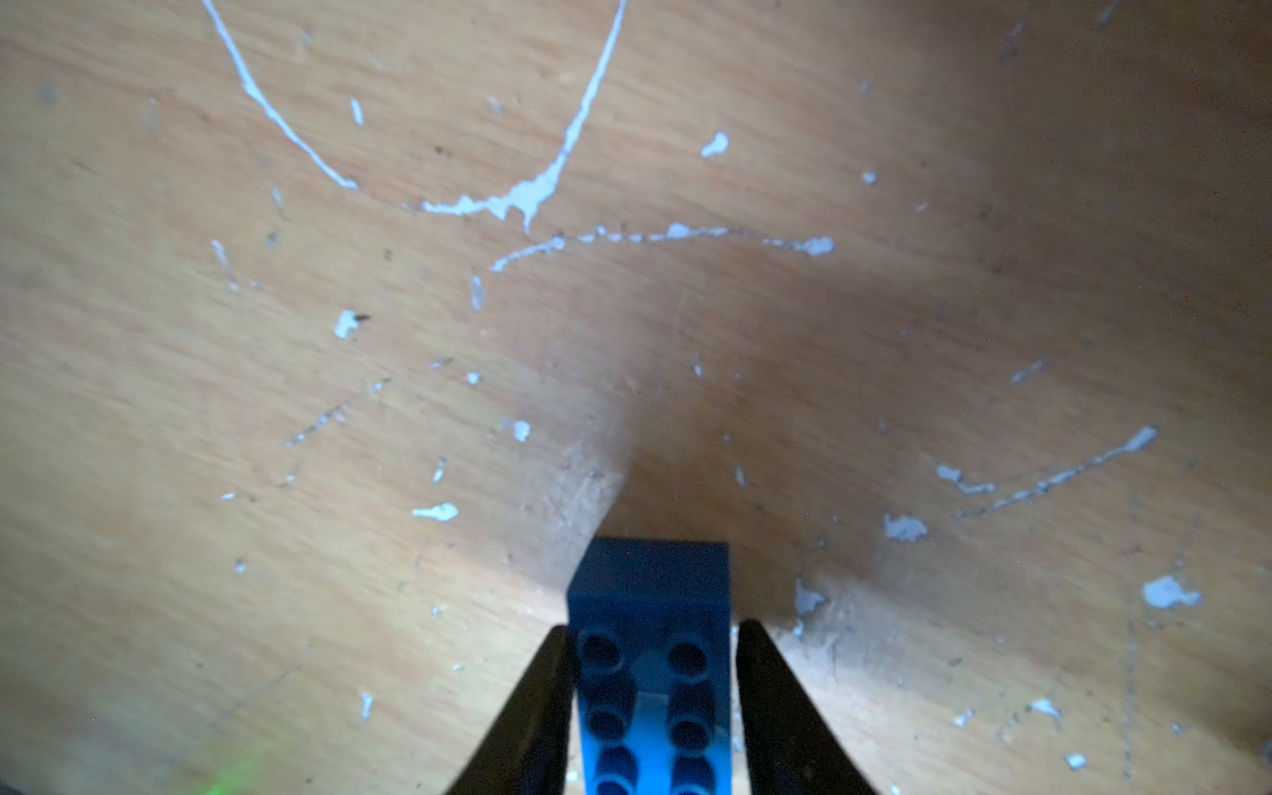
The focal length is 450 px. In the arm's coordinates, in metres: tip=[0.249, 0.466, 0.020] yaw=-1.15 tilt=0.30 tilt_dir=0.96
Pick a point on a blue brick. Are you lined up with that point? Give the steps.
Blue brick: pixel (646, 594)
Spot straight below the gripper: (647, 648)
Offset right in the image ≈ 0.001 m
Offset up in the image ≈ 0.017 m
Image right, in the arm's axes = (cos(yaw), sin(yaw)) = (cos(-1.15), sin(-1.15)) = (0.408, -0.913)
Image up, in the arm's axes = (-sin(yaw), cos(yaw)) = (0.913, 0.408)
Move = offset right × image right + offset up × image up = 0.001 × (0.408, -0.913) + 0.017 × (0.913, 0.408) = (0.016, 0.006) m
Goal = tip + move = (0.249, 0.466) + (0.016, 0.006) = (0.265, 0.472) m
Distance to move = √(0.016² + 0.006²) = 0.017 m
Lined up (within 0.02 m)? 0.017 < 0.02, so yes
